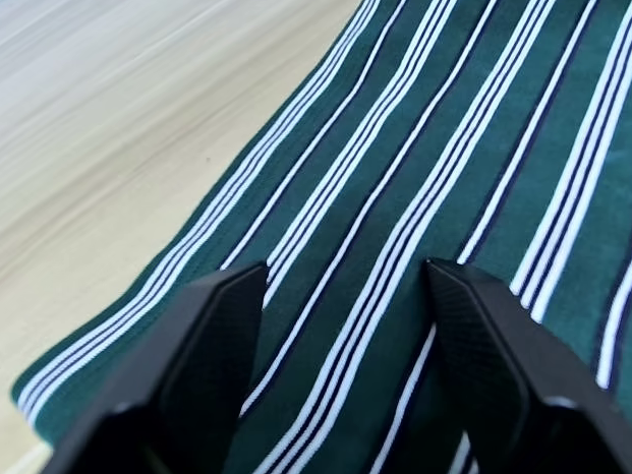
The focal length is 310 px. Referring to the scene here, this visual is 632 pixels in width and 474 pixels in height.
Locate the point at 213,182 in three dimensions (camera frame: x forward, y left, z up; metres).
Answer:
(0.137, 0.045, 0.024)

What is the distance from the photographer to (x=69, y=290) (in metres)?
0.13

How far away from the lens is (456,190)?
108 mm

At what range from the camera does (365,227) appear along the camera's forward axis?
109 mm

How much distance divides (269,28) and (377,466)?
0.22m

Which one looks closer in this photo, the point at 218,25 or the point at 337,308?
the point at 337,308

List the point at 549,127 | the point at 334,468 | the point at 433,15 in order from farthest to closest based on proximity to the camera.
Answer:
1. the point at 433,15
2. the point at 549,127
3. the point at 334,468

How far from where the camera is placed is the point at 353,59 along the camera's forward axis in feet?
0.51

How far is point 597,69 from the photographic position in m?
0.12

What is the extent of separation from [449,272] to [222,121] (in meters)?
0.13

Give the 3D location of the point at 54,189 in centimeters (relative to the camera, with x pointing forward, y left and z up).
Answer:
(16.4, 13.6, 2.4)

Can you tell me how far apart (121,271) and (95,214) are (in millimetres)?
42

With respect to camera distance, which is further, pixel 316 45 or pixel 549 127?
pixel 316 45

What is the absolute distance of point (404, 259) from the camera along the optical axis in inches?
3.95

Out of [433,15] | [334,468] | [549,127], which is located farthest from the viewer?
[433,15]

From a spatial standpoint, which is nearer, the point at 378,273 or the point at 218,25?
the point at 378,273

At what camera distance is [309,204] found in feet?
0.39

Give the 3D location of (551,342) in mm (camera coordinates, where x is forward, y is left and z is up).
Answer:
(55, -43, -19)

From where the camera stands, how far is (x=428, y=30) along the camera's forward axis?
0.15 metres

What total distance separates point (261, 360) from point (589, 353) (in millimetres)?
89

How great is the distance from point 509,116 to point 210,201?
4.80 inches

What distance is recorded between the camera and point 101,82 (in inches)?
8.17

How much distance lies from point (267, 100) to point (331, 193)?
2.72 inches
